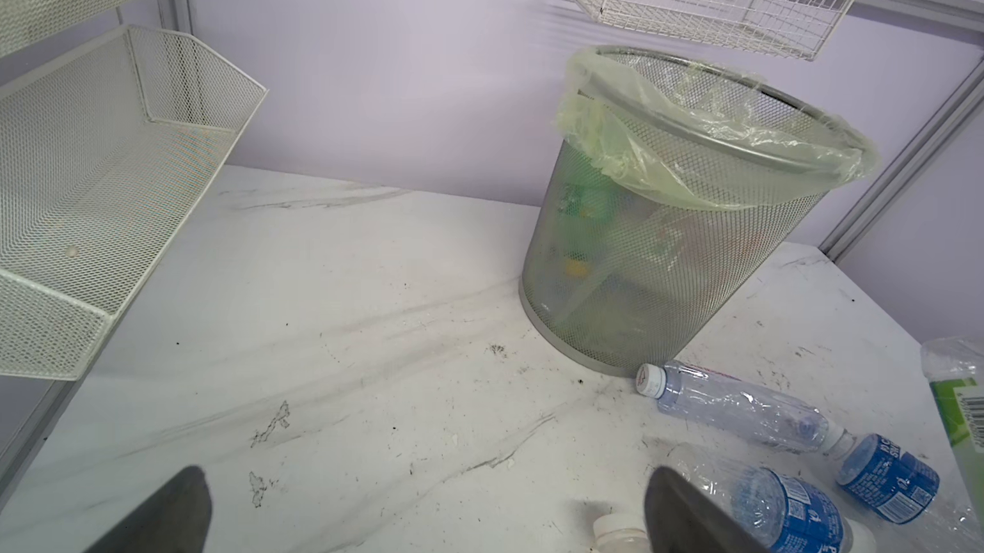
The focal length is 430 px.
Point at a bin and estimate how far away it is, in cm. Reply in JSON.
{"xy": [696, 162], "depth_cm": 33.5}
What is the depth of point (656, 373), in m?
0.467
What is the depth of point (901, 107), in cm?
70.7
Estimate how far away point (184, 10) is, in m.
0.573
